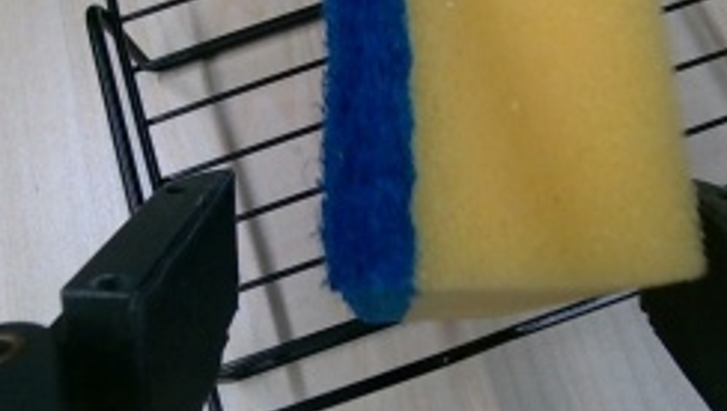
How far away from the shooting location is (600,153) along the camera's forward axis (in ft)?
0.199

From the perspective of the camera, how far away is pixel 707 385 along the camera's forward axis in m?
0.085

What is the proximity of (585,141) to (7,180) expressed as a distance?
0.213 m

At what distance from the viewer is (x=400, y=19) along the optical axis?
0.065 metres

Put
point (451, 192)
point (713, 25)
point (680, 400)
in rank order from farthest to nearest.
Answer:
point (713, 25) → point (680, 400) → point (451, 192)

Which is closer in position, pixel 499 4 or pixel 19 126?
pixel 499 4

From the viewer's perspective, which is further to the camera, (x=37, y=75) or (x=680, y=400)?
(x=37, y=75)

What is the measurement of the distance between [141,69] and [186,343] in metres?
0.162

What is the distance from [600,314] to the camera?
195mm

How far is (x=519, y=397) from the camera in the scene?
0.191 metres

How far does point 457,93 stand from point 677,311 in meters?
0.053

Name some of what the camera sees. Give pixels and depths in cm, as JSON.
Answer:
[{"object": "sponge", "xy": [516, 61], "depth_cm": 6.3}]

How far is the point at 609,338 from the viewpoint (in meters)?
0.193

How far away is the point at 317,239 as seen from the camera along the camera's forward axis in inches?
8.13

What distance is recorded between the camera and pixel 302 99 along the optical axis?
21.7 cm

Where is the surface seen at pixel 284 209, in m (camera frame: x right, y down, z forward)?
(-0.025, 0.001, 0.209)

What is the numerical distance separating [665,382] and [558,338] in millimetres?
32

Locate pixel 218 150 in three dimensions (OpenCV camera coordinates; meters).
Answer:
(-0.048, -0.019, 0.216)
